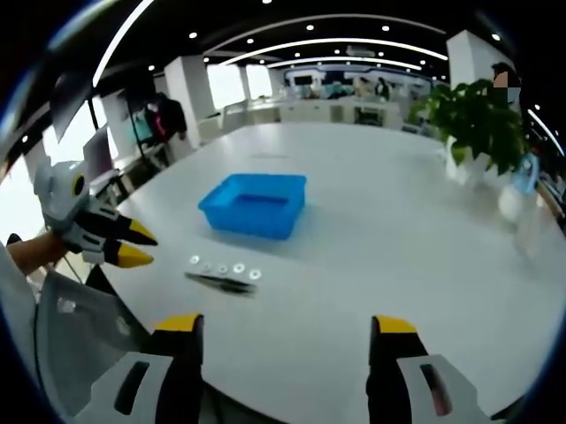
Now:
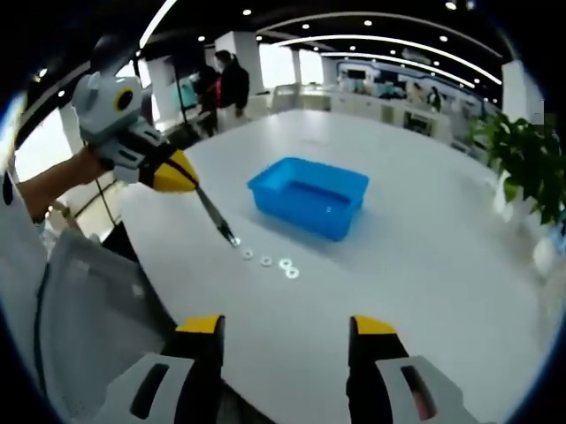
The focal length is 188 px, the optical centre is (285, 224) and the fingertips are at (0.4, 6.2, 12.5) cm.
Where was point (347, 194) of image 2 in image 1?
[286, 197]
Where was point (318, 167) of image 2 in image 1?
[260, 177]
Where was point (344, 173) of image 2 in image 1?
[283, 178]
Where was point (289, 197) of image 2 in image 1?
[238, 210]
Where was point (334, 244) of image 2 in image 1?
[283, 243]
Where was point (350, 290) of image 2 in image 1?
[304, 280]
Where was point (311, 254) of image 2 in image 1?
[263, 256]
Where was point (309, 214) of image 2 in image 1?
[257, 221]
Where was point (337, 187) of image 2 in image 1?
[277, 192]
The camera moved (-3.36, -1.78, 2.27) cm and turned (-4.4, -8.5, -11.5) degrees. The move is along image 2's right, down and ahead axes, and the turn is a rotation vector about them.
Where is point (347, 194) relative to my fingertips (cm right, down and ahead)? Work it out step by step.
In image 1: (286, 197)
Lens distortion: too large to triangulate
Estimated depth ~ 32.3 cm
Right of the camera ~ 11.2 cm
Down from the camera ~ -5.4 cm
From the fingertips = (right, down, depth) - fingertips = (11.2, -5.4, 32.3) - (0.4, 6.2, 12.5) = (10.8, -11.6, 19.8) cm
If I closed now, would that point be between the fingertips? no
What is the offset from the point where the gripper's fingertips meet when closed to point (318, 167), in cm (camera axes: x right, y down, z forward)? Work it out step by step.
In image 1: (260, 177)
Lens distortion: too large to triangulate
Estimated depth ~ 32.9 cm
Right of the camera ~ 6.2 cm
Down from the camera ~ -10.5 cm
From the fingertips = (right, down, depth) - fingertips = (6.2, -10.5, 32.9) - (0.4, 6.2, 12.5) = (5.8, -16.7, 20.4) cm
If I closed now, would that point be between the fingertips? no
